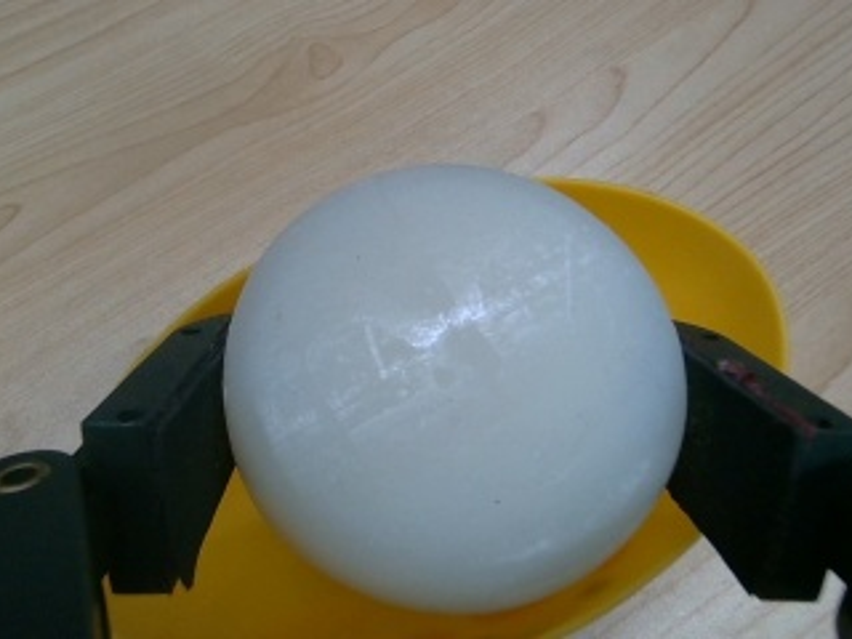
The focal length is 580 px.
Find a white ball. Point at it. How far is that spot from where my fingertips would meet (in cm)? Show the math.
Where the fingertips would meet: at (433, 358), depth ≈ 11.4 cm
White ball: at (456, 374), depth ≈ 6.5 cm
Ahead = object depth - fingertip depth = 6.5 - 11.4 = -4.9 cm
Right of the fingertips ≈ -0.1 cm
Down from the fingertips ≈ -0.1 cm
Total distance = √(ahead² + right² + down²) = √((-4.9)² + (-0.1)² + (-0.1)²) = 4.9 cm
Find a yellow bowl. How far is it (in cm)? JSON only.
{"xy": [232, 608], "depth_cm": 9.2}
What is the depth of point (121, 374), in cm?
15.4
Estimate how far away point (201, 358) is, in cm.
8.0
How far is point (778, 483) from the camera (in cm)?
6.7
